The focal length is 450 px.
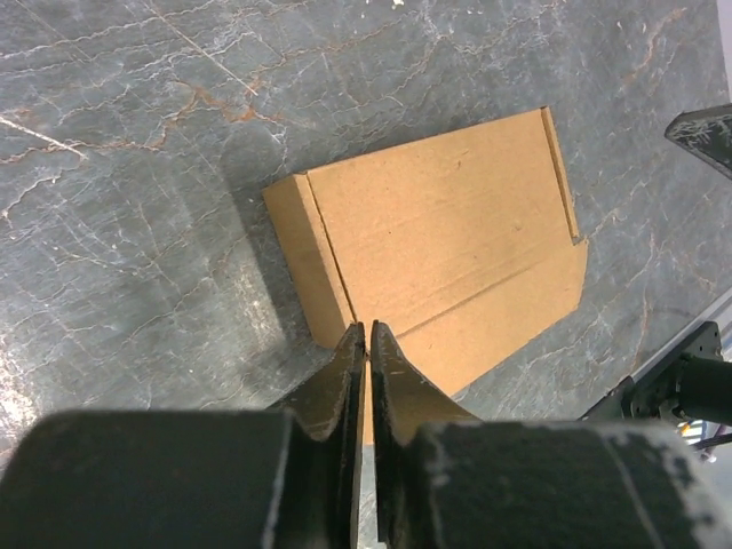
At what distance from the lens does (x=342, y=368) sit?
101 mm

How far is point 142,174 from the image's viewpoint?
0.210 meters

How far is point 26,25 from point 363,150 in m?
0.167

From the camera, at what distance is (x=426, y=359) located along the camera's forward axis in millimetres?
236

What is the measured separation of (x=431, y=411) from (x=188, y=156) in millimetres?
194

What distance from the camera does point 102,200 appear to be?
0.201m

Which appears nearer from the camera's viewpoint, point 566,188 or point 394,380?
point 394,380

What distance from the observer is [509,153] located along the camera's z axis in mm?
267

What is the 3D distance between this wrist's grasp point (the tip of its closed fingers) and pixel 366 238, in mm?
75

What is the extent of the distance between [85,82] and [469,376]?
24.0 centimetres

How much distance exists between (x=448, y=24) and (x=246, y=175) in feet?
0.613

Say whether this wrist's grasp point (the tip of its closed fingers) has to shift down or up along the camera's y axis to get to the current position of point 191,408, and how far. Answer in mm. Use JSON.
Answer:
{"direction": "down", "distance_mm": 47}

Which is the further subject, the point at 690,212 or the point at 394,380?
the point at 690,212

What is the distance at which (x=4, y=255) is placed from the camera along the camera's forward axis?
0.183m

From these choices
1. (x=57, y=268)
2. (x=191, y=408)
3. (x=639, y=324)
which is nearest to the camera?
(x=57, y=268)

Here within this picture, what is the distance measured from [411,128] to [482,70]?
8.5cm

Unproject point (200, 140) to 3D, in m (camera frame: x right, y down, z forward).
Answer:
(-0.087, -0.068, 0.224)

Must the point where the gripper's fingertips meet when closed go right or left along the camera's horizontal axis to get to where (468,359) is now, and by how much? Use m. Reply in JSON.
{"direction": "right", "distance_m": 0.056}

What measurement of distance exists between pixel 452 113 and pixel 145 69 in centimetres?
19.3

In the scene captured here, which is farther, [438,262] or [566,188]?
[566,188]

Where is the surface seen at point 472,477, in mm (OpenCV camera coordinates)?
(7, 14, 32)

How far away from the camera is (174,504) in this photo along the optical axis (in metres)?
0.031

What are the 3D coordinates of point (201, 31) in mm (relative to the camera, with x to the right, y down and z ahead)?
(-86, -123, 224)

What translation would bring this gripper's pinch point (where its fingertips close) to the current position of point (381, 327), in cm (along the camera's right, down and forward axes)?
(0.5, -0.4, -1.2)

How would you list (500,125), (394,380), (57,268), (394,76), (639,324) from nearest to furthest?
(394,380) → (57,268) → (500,125) → (394,76) → (639,324)

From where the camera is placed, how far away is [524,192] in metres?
0.274

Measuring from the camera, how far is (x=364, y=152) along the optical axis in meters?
0.275
